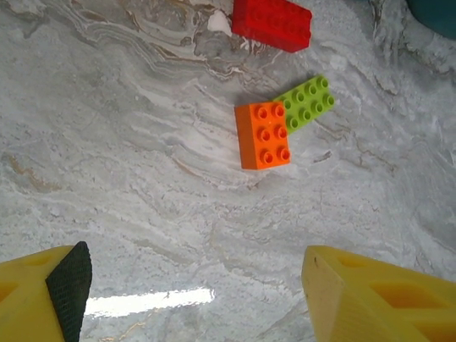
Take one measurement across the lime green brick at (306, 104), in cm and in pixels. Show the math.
Actual size: about 3.1 cm
Edge pixels: (297, 86), (314, 118)
Size in the image = sqrt((314 - 297)^2 + (118 - 86)^2) = 36 px
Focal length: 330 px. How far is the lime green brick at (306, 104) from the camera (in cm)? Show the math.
Depth = focal length * actual size / size in the image = 330 * 3.1 / 36 = 28.4 cm
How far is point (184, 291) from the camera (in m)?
0.227
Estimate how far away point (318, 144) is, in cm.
29.3
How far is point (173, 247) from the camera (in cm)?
22.5
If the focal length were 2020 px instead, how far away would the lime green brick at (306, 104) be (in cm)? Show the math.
Depth = focal length * actual size / size in the image = 2020 * 3.1 / 36 = 173.9 cm
